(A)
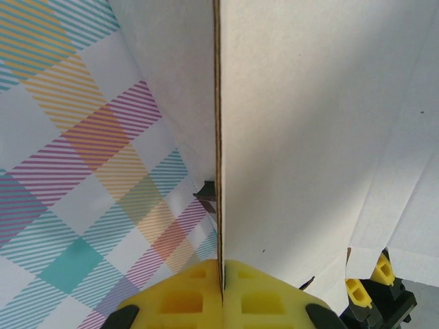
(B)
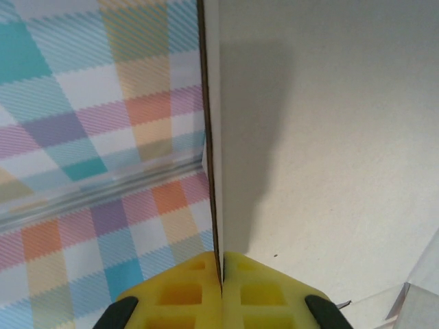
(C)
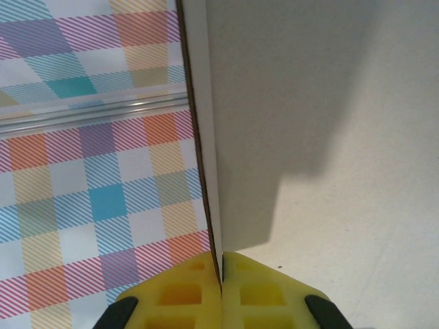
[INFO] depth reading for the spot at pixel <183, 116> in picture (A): 19 inches
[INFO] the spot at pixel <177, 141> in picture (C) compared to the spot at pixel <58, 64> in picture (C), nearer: The spot at pixel <58, 64> in picture (C)
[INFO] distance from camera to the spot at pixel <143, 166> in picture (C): 29 inches
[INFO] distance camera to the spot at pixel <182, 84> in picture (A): 16 inches
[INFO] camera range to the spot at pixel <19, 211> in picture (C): 27 inches
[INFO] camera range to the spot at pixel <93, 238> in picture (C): 27 inches
